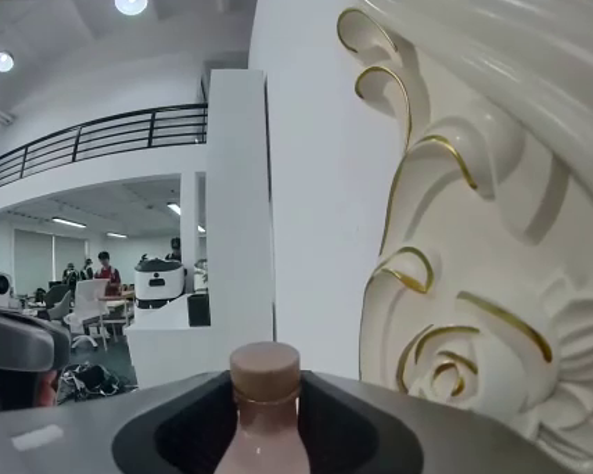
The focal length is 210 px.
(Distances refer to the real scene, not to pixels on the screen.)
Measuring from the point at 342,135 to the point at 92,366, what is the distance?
2.084 metres

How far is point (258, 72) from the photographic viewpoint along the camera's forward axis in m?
0.838

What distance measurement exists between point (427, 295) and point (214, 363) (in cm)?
80.7

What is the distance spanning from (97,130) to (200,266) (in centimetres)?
313.5

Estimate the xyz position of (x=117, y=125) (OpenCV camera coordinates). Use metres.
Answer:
(-2.781, -1.926, 2.522)

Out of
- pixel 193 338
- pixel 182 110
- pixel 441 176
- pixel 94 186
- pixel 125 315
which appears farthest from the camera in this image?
pixel 182 110

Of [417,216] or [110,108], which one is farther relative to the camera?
[110,108]

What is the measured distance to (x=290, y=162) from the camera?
0.507 m

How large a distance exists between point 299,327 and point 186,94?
4.137 meters

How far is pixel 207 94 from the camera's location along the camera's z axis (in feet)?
11.618

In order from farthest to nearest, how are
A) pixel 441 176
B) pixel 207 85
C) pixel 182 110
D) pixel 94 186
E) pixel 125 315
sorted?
1. pixel 207 85
2. pixel 182 110
3. pixel 94 186
4. pixel 125 315
5. pixel 441 176

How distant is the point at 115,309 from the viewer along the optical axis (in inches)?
77.43

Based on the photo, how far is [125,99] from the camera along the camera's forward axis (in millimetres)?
2713

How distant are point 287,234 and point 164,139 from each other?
3241 mm

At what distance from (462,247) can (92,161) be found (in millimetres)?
4025

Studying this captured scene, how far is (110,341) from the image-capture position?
1773 mm

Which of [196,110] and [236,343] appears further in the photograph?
[196,110]

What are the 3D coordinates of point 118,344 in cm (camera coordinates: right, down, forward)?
(-210.8, 123.0, 175.2)

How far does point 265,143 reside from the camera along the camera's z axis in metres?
0.804

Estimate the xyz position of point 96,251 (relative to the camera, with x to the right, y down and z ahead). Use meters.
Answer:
(-6.415, 0.251, 5.005)

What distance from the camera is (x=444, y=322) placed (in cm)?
8.0

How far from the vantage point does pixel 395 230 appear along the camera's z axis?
0.360 feet

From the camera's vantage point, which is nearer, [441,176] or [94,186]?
[441,176]
